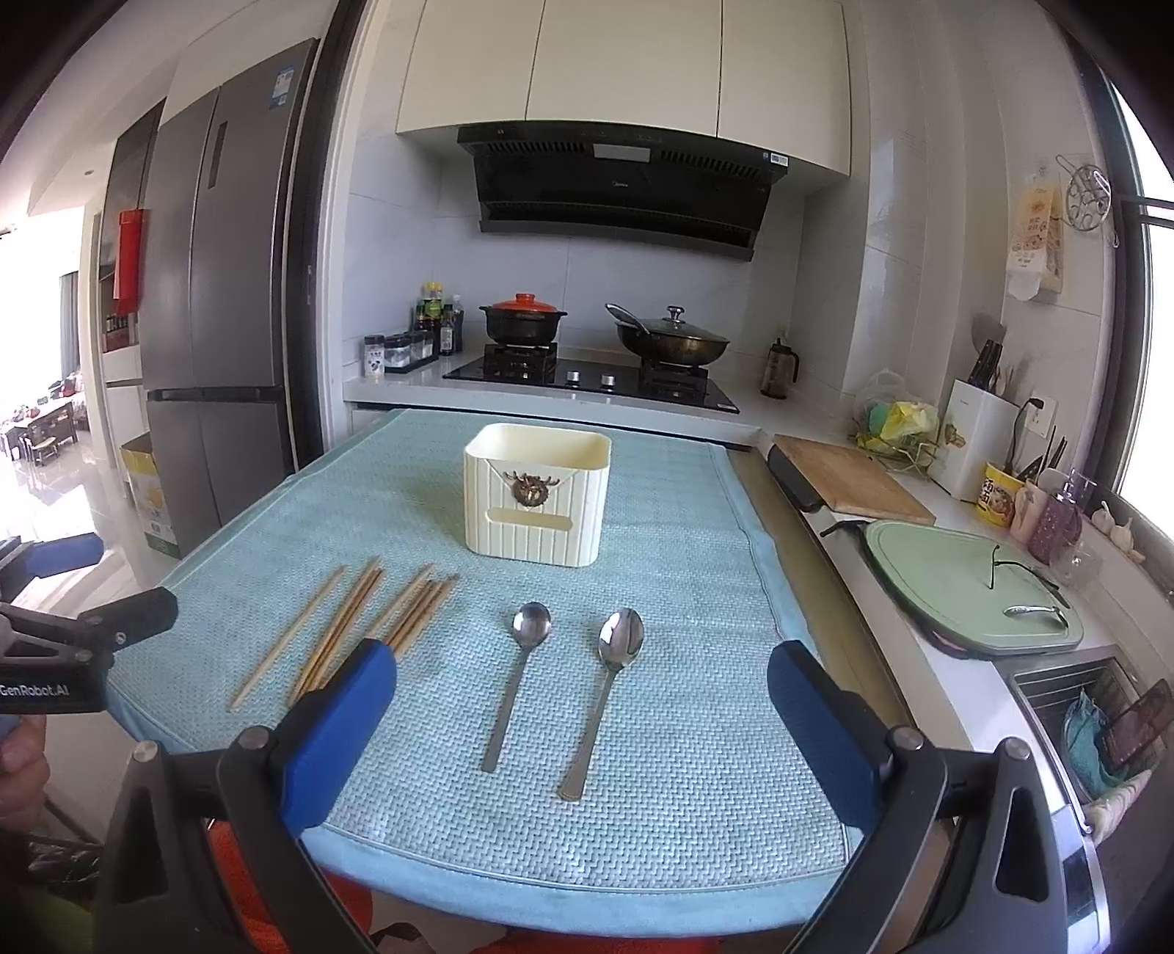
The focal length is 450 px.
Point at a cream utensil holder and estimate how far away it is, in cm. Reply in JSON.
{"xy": [536, 485], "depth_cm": 47.8}
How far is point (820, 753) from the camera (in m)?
0.078
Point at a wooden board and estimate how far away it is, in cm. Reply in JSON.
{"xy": [850, 481], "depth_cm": 65.7}
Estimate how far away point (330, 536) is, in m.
0.528
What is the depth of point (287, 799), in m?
0.055
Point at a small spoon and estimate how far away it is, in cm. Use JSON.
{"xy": [532, 621], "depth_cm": 41.1}
